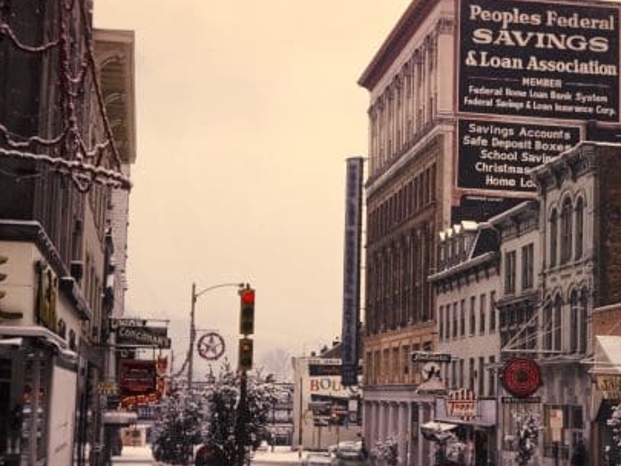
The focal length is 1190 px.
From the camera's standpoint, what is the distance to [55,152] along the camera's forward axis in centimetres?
2268

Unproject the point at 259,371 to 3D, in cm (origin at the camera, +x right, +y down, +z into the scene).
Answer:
(-125, 344, 2940)

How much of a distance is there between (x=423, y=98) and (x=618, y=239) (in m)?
29.0

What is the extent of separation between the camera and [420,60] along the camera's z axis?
251 ft

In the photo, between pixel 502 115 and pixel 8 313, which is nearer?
pixel 8 313

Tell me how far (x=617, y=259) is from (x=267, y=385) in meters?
27.6

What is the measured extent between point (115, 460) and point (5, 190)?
182ft

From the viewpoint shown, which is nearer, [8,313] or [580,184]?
[8,313]

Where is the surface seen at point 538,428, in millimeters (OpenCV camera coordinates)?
(10129, 8667, 52223)

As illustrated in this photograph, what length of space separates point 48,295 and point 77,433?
44.5 ft

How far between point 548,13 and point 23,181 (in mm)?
46652

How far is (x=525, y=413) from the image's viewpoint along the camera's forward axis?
58.5 meters

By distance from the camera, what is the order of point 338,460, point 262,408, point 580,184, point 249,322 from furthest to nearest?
point 338,460 > point 580,184 > point 262,408 > point 249,322

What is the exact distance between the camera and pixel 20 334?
24.5 m

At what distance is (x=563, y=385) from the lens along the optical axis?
54.7 meters

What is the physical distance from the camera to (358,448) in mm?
65296

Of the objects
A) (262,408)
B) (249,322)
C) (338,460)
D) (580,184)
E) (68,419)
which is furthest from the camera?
(338,460)

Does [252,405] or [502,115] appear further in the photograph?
[502,115]

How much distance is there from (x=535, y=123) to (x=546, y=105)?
1423 mm

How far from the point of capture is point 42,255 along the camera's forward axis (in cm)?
2638

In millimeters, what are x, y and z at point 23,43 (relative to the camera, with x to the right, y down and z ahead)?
(-5736, -3788, 24093)

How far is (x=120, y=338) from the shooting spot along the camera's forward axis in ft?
164

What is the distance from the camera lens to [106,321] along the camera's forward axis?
55.6 m
